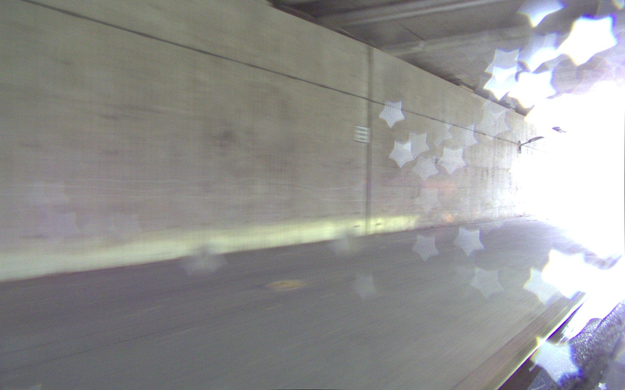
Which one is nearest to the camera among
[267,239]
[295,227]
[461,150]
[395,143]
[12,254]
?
[12,254]

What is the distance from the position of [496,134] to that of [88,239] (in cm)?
1632

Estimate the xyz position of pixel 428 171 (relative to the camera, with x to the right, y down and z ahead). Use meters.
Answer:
(4.19, -0.67, 11.29)

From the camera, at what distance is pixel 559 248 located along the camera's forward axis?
25.6 ft

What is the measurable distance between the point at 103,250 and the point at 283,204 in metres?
3.49

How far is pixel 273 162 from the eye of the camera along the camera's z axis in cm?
705

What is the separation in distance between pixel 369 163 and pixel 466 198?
6.40m

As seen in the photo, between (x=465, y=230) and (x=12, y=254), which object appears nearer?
(x=12, y=254)

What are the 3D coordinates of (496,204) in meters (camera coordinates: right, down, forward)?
(8.97, 0.62, 15.41)

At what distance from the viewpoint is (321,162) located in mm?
7976

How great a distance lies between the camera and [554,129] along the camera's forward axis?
858 inches

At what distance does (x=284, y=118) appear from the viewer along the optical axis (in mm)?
7233

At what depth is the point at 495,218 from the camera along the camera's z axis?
1528 cm

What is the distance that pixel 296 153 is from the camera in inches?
293

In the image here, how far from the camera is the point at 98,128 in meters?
4.95

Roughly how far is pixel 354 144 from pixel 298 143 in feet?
6.46

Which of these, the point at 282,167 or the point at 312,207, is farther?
the point at 312,207

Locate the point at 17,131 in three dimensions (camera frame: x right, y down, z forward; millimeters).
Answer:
(-3899, -772, 4335)

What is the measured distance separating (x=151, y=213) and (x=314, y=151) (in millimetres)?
3892

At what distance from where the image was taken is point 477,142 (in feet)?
45.4

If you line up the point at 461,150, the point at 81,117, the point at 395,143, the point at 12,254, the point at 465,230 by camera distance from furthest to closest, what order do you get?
the point at 461,150 > the point at 465,230 > the point at 395,143 > the point at 81,117 > the point at 12,254

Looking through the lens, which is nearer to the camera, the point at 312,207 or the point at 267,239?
the point at 267,239

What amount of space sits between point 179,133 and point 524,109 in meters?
19.9
